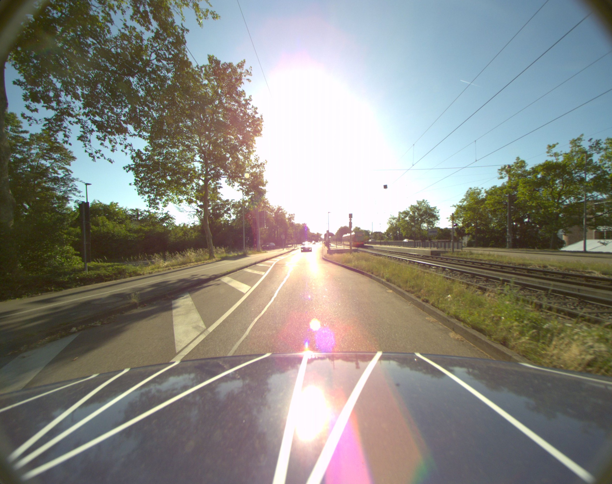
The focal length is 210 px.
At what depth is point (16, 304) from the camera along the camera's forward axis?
5864mm

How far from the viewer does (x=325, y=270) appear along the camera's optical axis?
12.1m

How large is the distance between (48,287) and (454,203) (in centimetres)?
4996

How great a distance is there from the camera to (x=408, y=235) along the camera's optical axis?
2410 inches

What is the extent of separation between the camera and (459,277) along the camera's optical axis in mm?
8616

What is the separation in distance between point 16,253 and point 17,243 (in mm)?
602

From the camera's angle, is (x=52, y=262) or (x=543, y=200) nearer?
(x=52, y=262)

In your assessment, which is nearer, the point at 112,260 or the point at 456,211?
the point at 112,260

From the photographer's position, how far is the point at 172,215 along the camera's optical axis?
135ft

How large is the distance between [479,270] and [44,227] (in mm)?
17090

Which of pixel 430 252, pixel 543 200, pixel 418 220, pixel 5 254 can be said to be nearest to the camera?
pixel 5 254

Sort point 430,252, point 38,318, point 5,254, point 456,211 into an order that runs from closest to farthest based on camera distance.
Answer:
point 38,318
point 5,254
point 430,252
point 456,211

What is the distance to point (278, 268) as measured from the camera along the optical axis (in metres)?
14.4

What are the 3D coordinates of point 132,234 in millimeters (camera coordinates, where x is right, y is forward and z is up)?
(-22054, 27126, 1235)

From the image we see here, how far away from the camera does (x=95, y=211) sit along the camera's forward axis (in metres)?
29.9

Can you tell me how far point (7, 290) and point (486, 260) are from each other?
2091 cm

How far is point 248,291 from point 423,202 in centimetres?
6364

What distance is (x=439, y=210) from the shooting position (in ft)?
181

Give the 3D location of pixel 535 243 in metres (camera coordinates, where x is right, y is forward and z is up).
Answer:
(40.97, 38.59, 0.22)

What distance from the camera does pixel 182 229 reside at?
46.3m

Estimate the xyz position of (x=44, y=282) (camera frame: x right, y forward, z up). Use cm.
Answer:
(-825, 674, -118)

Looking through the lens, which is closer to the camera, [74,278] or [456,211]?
[74,278]

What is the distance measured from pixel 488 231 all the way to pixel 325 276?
46722 millimetres
